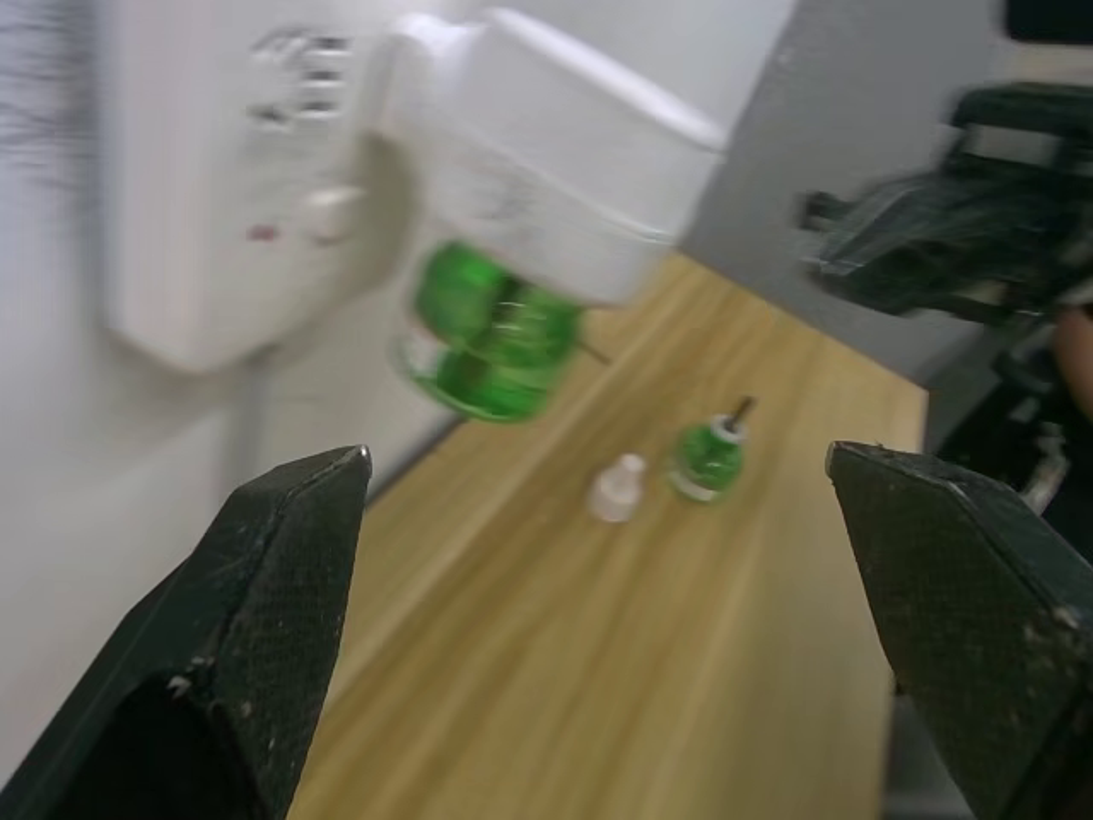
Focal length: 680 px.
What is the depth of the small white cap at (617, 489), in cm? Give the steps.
True size: about 4.2 cm
Edges: (603, 519), (635, 455)
Size in pixels = sqrt((635 - 603)^2 + (519 - 455)^2) = 72 px
Depth = focal length * true size / size in pixels = 680 * 4.2 / 72 = 39.7 cm
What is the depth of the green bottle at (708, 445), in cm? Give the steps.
True size: about 4.1 cm
Edges: (678, 440), (742, 452)
Size in pixels = sqrt((742 - 678)^2 + (452 - 440)^2) = 65 px
Depth = focal length * true size / size in pixels = 680 * 4.1 / 65 = 42.9 cm
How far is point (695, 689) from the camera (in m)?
0.33
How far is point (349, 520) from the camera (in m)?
0.09
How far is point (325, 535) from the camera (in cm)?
8.4
